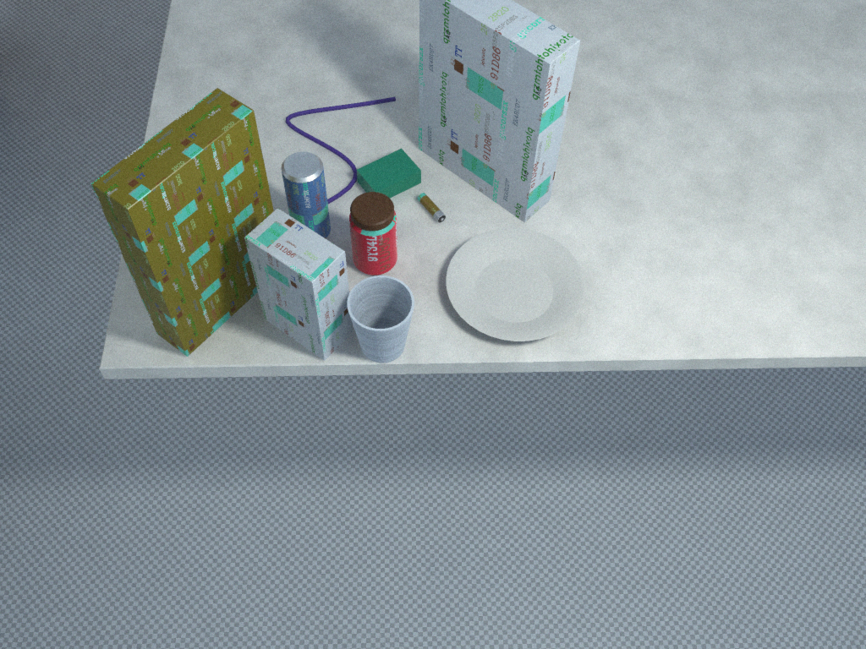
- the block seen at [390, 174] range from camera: 1293 mm
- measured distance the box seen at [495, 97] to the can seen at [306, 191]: 267 mm
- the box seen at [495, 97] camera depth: 1152 mm
